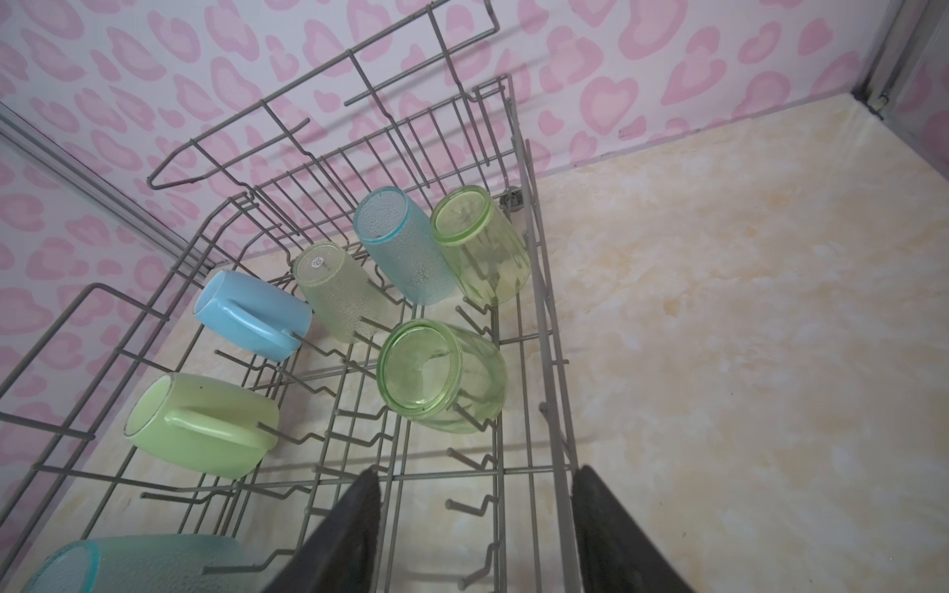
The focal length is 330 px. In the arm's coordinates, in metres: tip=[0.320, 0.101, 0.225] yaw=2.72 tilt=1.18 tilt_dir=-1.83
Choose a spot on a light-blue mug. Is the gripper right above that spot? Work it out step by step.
Light-blue mug: pixel (245, 310)
Where the gripper would land: (575, 547)
Offset right in the picture ≈ -0.312 m
Offset up in the picture ≈ 0.213 m
Picture right, in the arm's axes = (cos(yaw), sin(yaw)) = (cos(2.72), sin(2.72)) = (-0.912, 0.409)
Picture up, in the arm's axes = (-sin(yaw), cos(yaw)) = (-0.409, -0.912)
Move = offset right × picture right + offset up × picture up = -0.312 × (-0.912, 0.409) + 0.213 × (-0.409, -0.912) = (0.197, -0.322) m
Goal = tip + move = (0.320, 0.101) + (0.197, -0.322) = (0.517, -0.221) m
Length of the move = √(0.197² + (-0.322)²) = 0.377 m
Lined up (within 0.02 m)? 0.377 ≥ 0.02, so no
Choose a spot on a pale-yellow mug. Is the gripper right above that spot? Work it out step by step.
Pale-yellow mug: pixel (195, 416)
Where the gripper would land: (575, 547)
Offset right in the picture ≈ -0.298 m
Offset up in the picture ≈ 0.093 m
Picture right, in the arm's axes = (cos(yaw), sin(yaw)) = (cos(2.72), sin(2.72)) = (-0.912, 0.409)
Picture up, in the arm's axes = (-sin(yaw), cos(yaw)) = (-0.409, -0.912)
Move = offset right × picture right + offset up × picture up = -0.298 × (-0.912, 0.409) + 0.093 × (-0.409, -0.912) = (0.234, -0.207) m
Goal = tip + move = (0.320, 0.101) + (0.234, -0.207) = (0.554, -0.106) m
Length of the move = √(0.234² + (-0.207)²) = 0.312 m
Lined up (within 0.02 m)? 0.312 ≥ 0.02, so no
